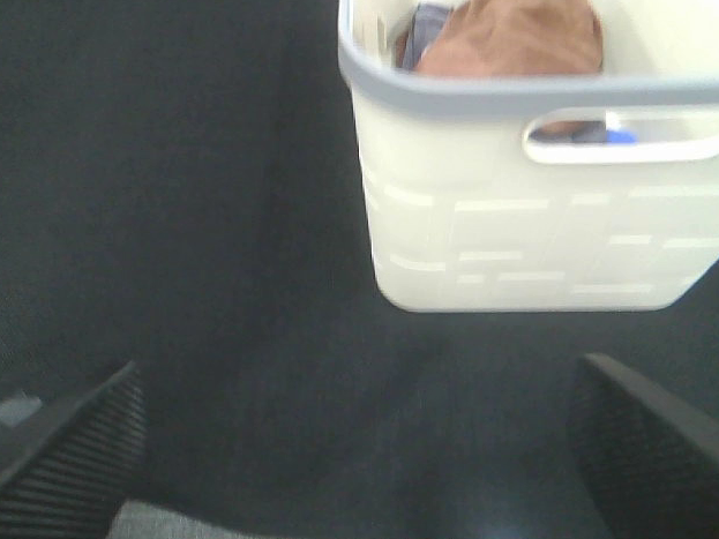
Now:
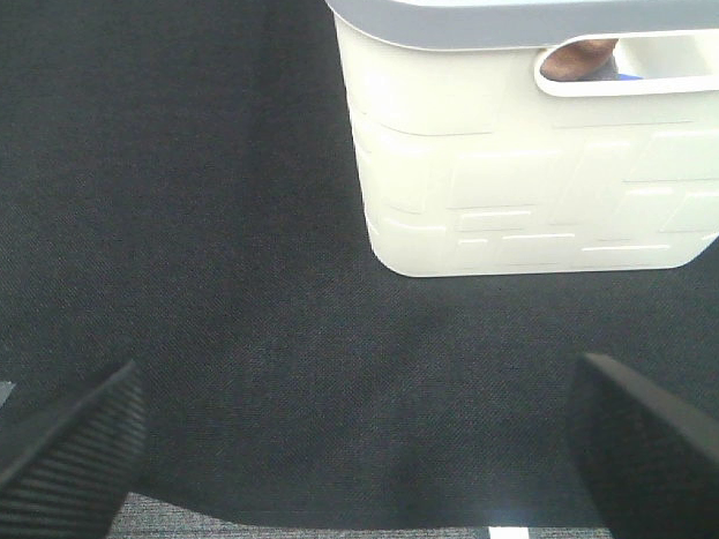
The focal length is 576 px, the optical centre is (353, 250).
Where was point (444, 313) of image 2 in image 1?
[443, 344]
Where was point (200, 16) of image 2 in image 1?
[222, 65]
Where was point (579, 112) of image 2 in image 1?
[563, 168]
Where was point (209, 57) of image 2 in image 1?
[230, 102]
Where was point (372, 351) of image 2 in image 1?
[375, 378]
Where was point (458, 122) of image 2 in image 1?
[458, 174]
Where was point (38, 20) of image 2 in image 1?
[72, 64]
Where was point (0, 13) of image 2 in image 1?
[36, 56]
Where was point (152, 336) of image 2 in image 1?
[172, 359]
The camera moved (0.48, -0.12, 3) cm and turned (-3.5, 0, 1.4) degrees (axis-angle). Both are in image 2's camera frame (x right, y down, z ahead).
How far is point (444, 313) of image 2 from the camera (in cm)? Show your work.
Match in image 1: (443, 344)
Lens distortion: small
With the camera's turn undone = (443, 344) rotated by (3.5, 0, -1.4) degrees = (444, 306)
Disparity in y = 306 - 313 = -7 px, too small to triangulate
Depth ≈ 34.2 cm
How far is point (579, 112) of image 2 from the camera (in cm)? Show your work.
Match in image 1: (563, 168)
Lens distortion: small
With the camera's turn undone = (563, 168) rotated by (3.5, 0, -1.4) degrees = (563, 127)
Disparity in x = 563 - 579 = -16 px
Pixels from centre = 563 - 353 = 210 px
Depth = (focal length · move right - pixels from centre · move ahead) / disparity = (576 · 0.48 - 210 · 3) / (-16) = (276.48 - 630) / (-16) = -353.52 / (-16) = 22.1 cm
